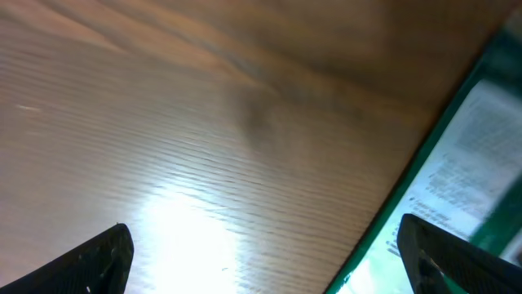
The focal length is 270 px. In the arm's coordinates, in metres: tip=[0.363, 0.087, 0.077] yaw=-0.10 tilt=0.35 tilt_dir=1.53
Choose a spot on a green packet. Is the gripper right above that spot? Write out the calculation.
Green packet: pixel (457, 189)
Spot straight below the gripper: (261, 186)
Gap right in the image ≈ 0.124 m
Gap up in the image ≈ 0.002 m
Image right, in the arm's axes = (cos(yaw), sin(yaw)) = (cos(-0.10), sin(-0.10)) = (0.995, -0.100)
Image up, in the arm's axes = (-sin(yaw), cos(yaw)) = (0.100, 0.995)
Move = gap right × image right + gap up × image up = 0.124 × (0.995, -0.100) + 0.002 × (0.100, 0.995) = (0.124, -0.010) m
Target = tip + move = (0.363, 0.087) + (0.124, -0.010) = (0.487, 0.077) m
Distance to move = √(0.124² + (-0.010)²) = 0.124 m
Lined up (within 0.02 m)? 0.124 ≥ 0.02, so no
